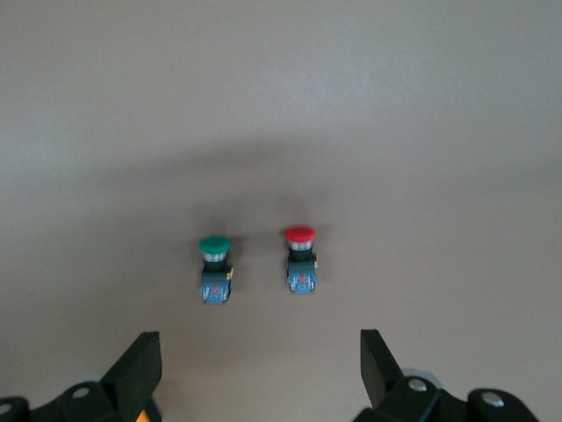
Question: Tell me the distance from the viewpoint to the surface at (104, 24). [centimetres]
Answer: Roughly 37.1 centimetres

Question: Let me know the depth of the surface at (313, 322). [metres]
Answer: Roughly 0.471 metres

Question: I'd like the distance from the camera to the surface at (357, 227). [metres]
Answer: Roughly 0.437 metres

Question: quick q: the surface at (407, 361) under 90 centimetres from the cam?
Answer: Yes

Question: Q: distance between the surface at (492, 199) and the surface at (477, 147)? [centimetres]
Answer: Roughly 7.1 centimetres

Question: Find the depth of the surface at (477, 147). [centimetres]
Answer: Roughly 41.2 centimetres

